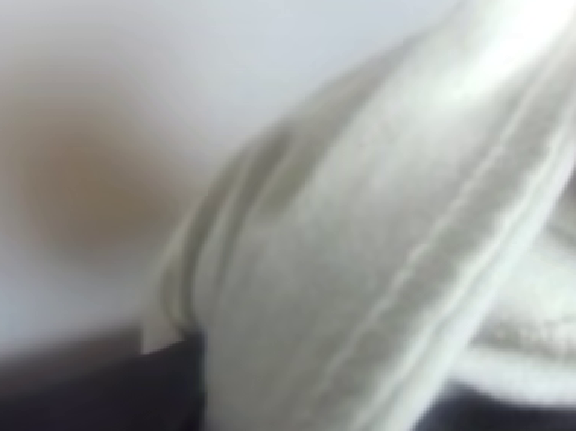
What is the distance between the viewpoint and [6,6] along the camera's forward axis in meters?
0.318

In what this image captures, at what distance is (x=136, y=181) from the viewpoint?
45.4 cm

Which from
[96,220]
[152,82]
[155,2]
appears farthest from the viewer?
[96,220]

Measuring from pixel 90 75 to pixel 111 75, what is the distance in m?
0.017

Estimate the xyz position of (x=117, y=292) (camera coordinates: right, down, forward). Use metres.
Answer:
(-0.189, 0.086, 0.557)

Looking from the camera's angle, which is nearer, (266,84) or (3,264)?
(266,84)

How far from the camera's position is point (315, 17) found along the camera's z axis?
365 mm

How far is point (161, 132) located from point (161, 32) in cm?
9.2

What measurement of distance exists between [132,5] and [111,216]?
0.214 meters

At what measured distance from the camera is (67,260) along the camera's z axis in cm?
51.3

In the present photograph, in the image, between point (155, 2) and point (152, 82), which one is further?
point (152, 82)

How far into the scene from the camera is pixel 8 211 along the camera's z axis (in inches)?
17.96

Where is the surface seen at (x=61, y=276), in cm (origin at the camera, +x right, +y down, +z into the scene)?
(-24.6, 6.8, 53.0)

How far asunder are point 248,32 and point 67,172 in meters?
0.204

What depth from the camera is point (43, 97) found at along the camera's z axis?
37.8 centimetres

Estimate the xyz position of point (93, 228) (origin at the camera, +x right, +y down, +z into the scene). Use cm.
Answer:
(-19.0, 1.3, 48.6)

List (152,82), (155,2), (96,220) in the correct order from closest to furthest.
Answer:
(155,2)
(152,82)
(96,220)

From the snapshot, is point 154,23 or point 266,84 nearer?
point 154,23

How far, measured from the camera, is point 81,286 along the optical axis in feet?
1.785

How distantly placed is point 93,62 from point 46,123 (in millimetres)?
73

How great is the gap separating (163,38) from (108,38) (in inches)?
1.62

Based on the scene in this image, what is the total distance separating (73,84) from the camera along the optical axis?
0.375m

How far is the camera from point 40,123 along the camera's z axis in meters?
0.394
